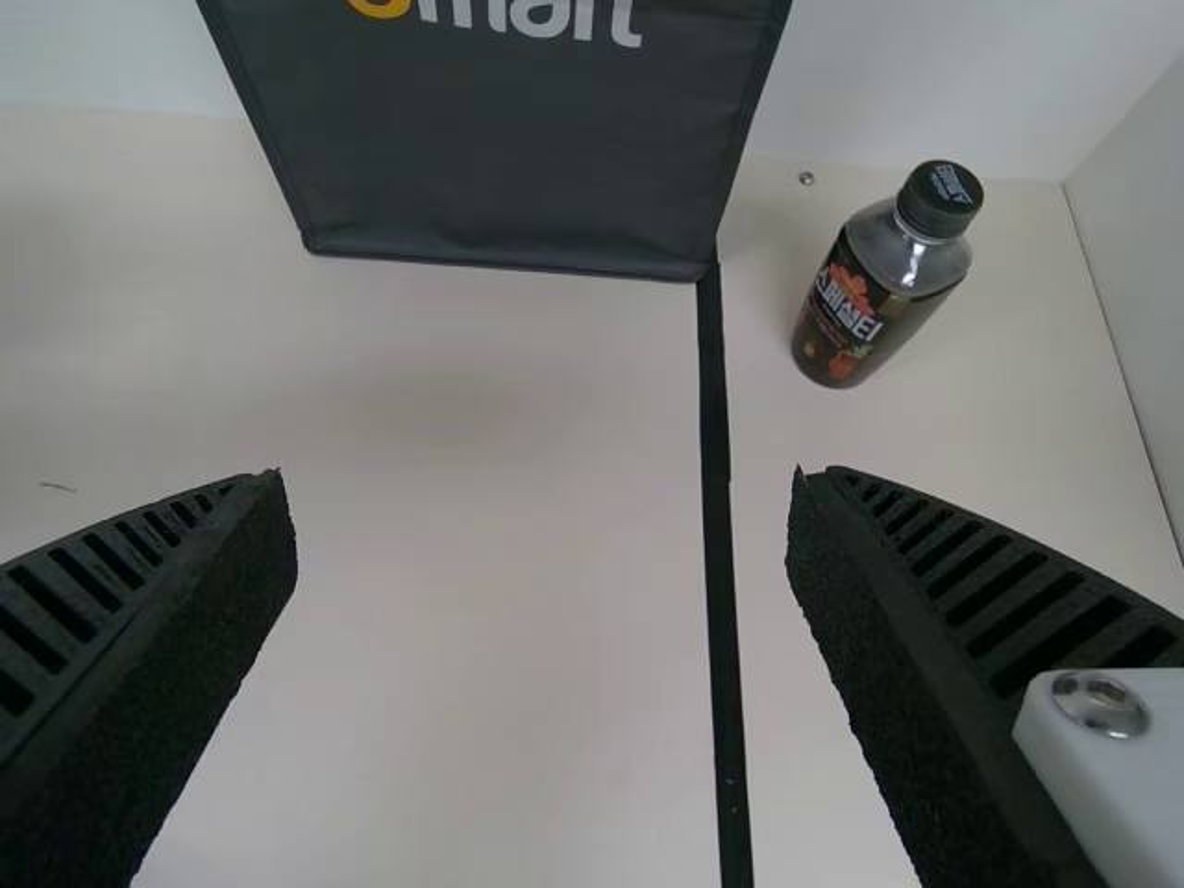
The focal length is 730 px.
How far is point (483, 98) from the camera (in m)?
0.407
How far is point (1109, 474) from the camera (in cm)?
49.4
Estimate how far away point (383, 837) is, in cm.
37.4
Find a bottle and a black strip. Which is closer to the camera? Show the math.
Bottle: pixel (898, 258), depth: about 39.5 cm
Black strip: pixel (713, 378), depth: about 50.5 cm
Depths: 39.5 < 50.5
Closer: bottle
